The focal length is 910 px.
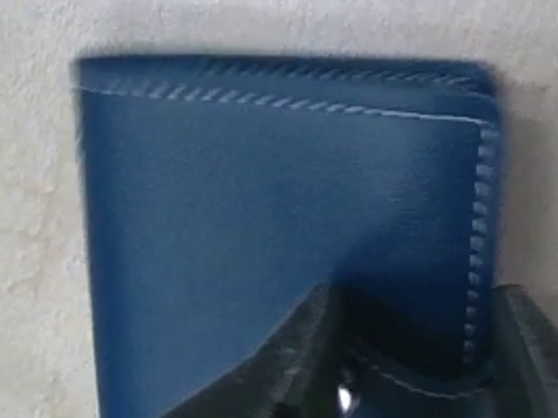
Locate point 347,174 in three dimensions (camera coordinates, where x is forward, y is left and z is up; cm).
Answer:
(15.0, -1.2, 0.6)

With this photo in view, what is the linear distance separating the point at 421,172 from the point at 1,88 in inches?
3.42

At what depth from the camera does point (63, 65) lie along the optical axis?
0.179 m

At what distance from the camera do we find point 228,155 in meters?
0.158

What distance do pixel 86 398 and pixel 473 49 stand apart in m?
0.110

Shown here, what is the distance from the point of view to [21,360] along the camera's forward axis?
0.662 ft

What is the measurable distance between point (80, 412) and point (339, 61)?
9.5 cm

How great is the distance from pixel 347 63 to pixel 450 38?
0.061ft

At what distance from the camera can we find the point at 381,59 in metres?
0.157

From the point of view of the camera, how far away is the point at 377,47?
156 millimetres

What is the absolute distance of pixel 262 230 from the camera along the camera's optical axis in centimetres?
15.9

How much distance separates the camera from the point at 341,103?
0.149 metres

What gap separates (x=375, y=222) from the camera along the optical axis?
0.151 metres

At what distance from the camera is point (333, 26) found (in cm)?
15.8

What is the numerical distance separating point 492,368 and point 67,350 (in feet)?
0.300

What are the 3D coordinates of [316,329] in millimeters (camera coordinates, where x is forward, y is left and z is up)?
(122, -5, -16)

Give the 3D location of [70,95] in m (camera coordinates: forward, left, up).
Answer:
(0.180, 0.038, 0.022)
